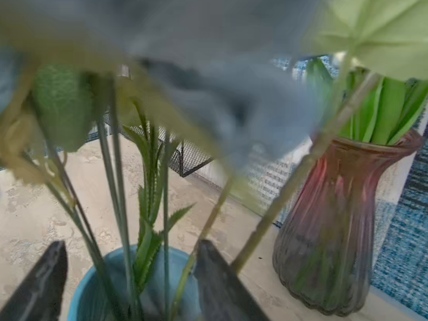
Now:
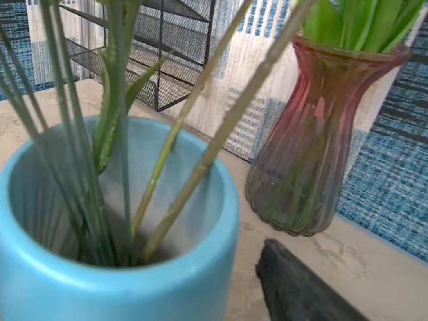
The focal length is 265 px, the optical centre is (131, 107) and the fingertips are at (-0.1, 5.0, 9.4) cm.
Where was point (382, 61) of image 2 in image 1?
[392, 152]
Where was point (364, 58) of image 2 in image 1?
[374, 149]
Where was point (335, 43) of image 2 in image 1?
[345, 132]
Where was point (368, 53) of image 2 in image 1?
[377, 145]
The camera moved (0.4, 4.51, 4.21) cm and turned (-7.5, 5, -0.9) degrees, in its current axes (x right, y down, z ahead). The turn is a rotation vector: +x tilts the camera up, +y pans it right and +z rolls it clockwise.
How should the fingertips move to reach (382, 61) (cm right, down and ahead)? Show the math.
Match in image 1: (392, 152)
Lens distortion: small, but non-square pixels can throw off triangulation
Depth by eye ~ 22.5 cm
Right of the camera ~ 21.4 cm
Down from the camera ~ -3.7 cm
From the fingertips = (right, down, depth) - fingertips = (21.4, -3.7, 22.5) - (-0.1, 5.0, 9.4) = (21.5, -8.7, 13.1) cm
If I closed now, would that point be between the fingertips? no
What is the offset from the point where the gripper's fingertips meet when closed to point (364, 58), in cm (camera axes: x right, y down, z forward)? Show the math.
Match in image 1: (374, 149)
Lens distortion: small, but non-square pixels can throw off triangulation
Depth by eye ~ 22.7 cm
Right of the camera ~ 20.0 cm
Down from the camera ~ -4.0 cm
From the fingertips = (right, down, depth) - fingertips = (20.0, -4.0, 22.7) - (-0.1, 5.0, 9.4) = (20.1, -9.0, 13.3) cm
If I closed now, would that point be between the fingertips? no
